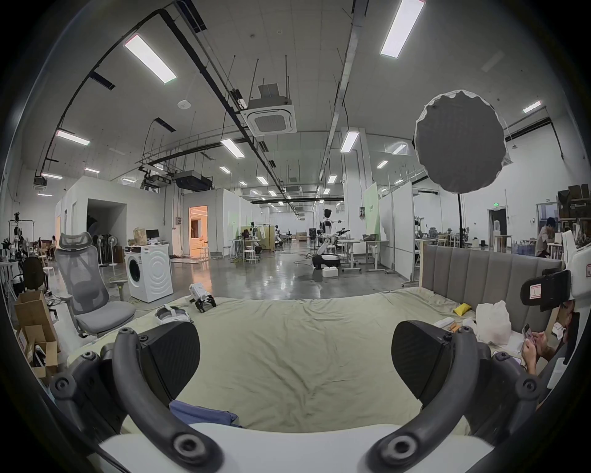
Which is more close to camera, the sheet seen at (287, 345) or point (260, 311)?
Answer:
The sheet seen at (287, 345) is in front.
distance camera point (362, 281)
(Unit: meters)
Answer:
Roughly 3.166 meters.
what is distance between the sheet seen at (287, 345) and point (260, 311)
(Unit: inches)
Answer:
I'd say 16.0 inches.
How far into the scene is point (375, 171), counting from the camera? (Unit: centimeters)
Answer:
Point (375, 171) sits about 754.3 centimeters away.
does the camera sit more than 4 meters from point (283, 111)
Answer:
no
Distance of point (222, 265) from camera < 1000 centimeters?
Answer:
yes
